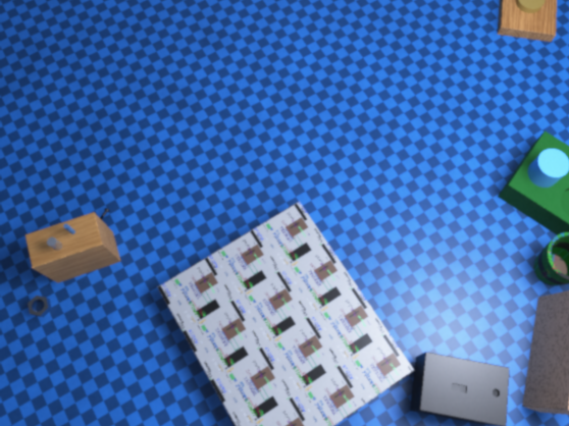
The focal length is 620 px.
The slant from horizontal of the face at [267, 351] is 0°.
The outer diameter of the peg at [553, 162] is 0.03m.
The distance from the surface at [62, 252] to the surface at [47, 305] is 0.08m.
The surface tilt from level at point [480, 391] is 0°.
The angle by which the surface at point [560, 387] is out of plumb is 12°.
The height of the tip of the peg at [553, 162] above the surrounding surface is 0.03m.
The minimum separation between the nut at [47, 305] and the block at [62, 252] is 0.02m.
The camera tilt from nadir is 18°.
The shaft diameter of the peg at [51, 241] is 0.01m.
